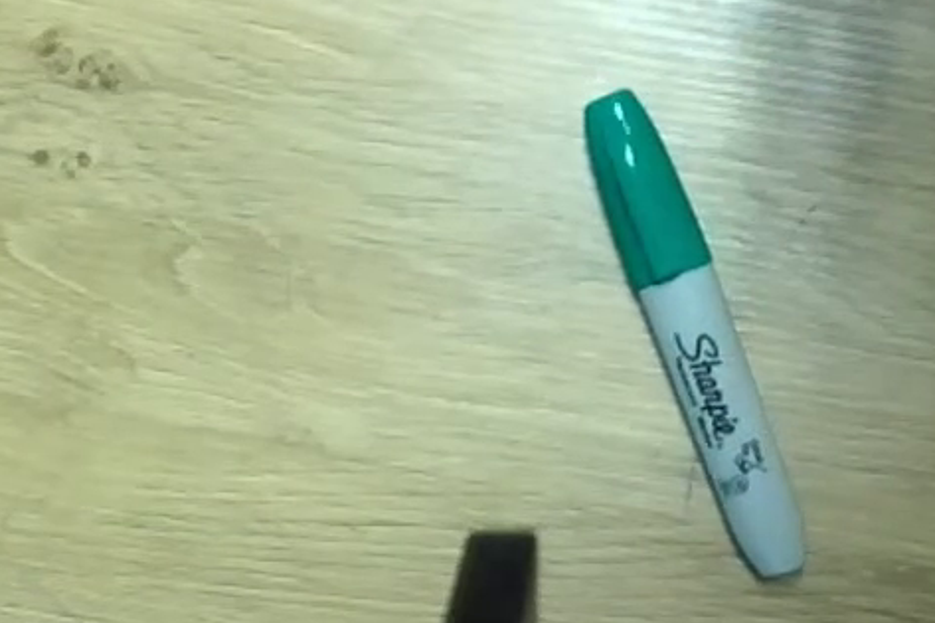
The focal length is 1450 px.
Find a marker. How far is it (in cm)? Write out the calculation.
Pixel: (653, 218)
Edges: (605, 98), (784, 575)
Size in pixels = √((784 − 605)² + (575 − 98)²) = 509 px
Physical size ≈ 13.9 cm
Distance = focal length × physical size ÷ size in pixels = 1450 × 13.9 ÷ 509 = 39.6 cm
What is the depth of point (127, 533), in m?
0.426
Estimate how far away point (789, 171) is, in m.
0.398
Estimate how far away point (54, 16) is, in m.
0.403
